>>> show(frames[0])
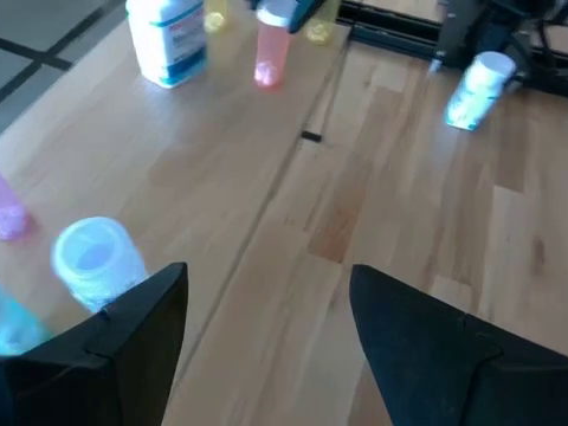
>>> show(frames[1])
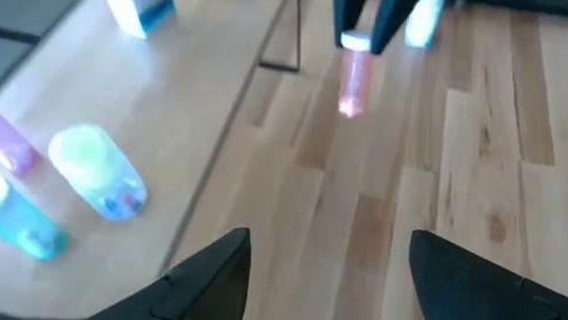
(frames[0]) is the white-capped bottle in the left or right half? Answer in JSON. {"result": "right"}
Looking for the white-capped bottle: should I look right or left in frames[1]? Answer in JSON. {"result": "left"}
